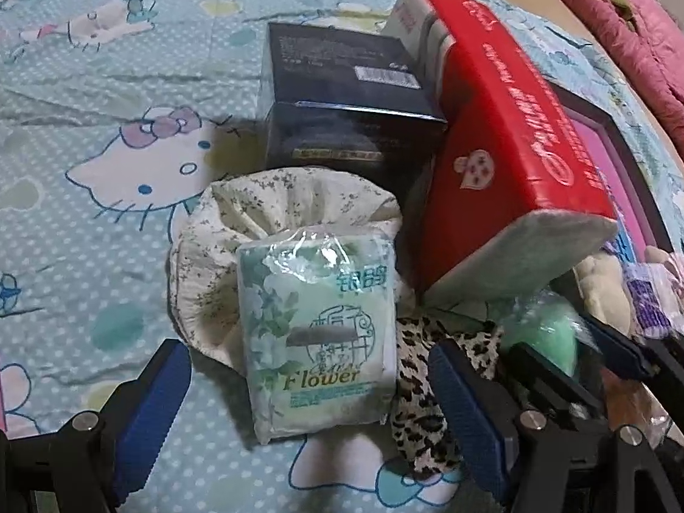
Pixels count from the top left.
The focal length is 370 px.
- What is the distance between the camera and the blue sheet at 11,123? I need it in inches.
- 6.2 in
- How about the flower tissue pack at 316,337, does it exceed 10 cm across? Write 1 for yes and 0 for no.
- 0
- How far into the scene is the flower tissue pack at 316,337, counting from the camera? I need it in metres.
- 0.124 m
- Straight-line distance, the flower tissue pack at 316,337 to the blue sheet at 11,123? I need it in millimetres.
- 208 mm
